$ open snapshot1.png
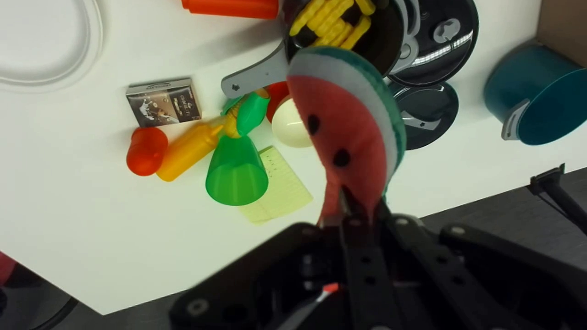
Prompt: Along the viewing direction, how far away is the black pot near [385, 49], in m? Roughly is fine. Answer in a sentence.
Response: Seen from the camera, the black pot near [385, 49] lies at a depth of 0.34 m.

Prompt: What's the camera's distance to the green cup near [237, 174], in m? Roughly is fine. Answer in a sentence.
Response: The distance between the lens and the green cup near [237, 174] is 0.47 m.

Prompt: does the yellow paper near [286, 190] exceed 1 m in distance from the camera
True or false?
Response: false

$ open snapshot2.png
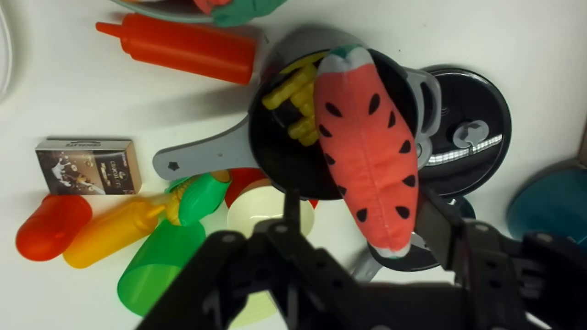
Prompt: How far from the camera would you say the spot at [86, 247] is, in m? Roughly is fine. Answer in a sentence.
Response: The spot at [86, 247] has a depth from the camera of 0.32 m.

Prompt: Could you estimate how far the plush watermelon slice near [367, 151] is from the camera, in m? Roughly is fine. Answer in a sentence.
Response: The plush watermelon slice near [367, 151] sits 0.16 m from the camera.

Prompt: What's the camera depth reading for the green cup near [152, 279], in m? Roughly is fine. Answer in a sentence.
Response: The range from the camera to the green cup near [152, 279] is 0.34 m.

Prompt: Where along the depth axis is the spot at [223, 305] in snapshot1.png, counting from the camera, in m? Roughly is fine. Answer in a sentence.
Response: The range from the camera to the spot at [223, 305] in snapshot1.png is 0.09 m.

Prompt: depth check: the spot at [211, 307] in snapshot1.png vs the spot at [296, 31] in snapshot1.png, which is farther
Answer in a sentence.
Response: Depth comparison of the spot at [211, 307] in snapshot1.png and the spot at [296, 31] in snapshot1.png: the farther is the spot at [296, 31] in snapshot1.png.

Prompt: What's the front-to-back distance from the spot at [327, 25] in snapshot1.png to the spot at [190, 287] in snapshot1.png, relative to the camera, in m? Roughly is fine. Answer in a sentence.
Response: The spot at [190, 287] in snapshot1.png is more remote from the camera than the spot at [327, 25] in snapshot1.png by 0.31 m.

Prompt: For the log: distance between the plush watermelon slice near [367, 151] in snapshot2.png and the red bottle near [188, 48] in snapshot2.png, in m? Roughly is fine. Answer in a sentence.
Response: The plush watermelon slice near [367, 151] in snapshot2.png and the red bottle near [188, 48] in snapshot2.png are 0.16 m apart.

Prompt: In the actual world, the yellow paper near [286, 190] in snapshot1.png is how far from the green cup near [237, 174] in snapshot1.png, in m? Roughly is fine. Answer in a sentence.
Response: As the crow flies, the yellow paper near [286, 190] in snapshot1.png to the green cup near [237, 174] in snapshot1.png is 0.11 m.

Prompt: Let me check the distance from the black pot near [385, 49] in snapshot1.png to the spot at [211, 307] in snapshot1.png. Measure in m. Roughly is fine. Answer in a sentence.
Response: The distance separating the black pot near [385, 49] in snapshot1.png and the spot at [211, 307] in snapshot1.png is roughly 0.32 m.

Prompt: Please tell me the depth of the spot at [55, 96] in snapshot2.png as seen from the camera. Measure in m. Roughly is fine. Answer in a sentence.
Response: From the lens, the spot at [55, 96] in snapshot2.png is about 0.28 m away.

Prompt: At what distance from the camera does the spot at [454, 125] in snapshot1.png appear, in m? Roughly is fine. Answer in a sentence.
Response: The camera sees the spot at [454, 125] in snapshot1.png at a depth of 0.52 m.

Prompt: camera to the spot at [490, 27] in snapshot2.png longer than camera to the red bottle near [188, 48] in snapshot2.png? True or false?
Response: true

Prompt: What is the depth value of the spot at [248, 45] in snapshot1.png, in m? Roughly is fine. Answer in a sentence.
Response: The camera is separated from the spot at [248, 45] in snapshot1.png by 0.39 m.

